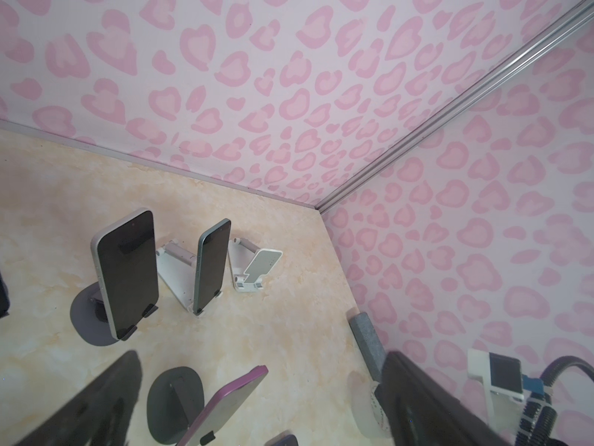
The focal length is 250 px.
one word, left or right: which side of the white stand seen at (254, 261) is the grey round stand seen at (88, 316) on in the picture? Left
Say the robot moves its gripper 90 millimeters forward in the direction it's pointing. Would the fingertips end up past where they'd be level with the phone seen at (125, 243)? Return a boolean. False
Horizontal direction for moving the white stand seen at (254, 261) to the phone? (left/right) Left
hey, quick one: if someone slid the phone over to the white stand seen at (254, 261), would it be getting closer to the camera or farther from it? Farther
Would the fingertips go beyond being level with the grey round stand seen at (88, 316) if the gripper moved 400 millimeters the way it points? Return a boolean. True
On screen, must the phone move down or up to reach the grey round stand seen at (88, 316)? Down
